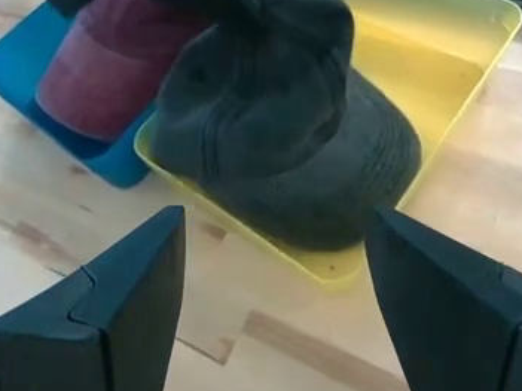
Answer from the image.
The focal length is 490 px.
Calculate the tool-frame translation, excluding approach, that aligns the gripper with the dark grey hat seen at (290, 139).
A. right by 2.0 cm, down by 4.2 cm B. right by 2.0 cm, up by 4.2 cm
A.
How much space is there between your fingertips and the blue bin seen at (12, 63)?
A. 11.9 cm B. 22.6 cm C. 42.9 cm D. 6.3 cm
C.
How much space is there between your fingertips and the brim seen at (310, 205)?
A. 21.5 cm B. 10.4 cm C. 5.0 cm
A.
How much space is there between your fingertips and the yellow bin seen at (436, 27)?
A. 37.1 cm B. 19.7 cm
A.
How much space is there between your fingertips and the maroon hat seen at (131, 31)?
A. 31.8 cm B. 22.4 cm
A.
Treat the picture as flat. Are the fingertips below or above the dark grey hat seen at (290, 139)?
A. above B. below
B.
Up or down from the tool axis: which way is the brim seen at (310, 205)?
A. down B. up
A.
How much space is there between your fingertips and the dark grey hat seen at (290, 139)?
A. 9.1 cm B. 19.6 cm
B.
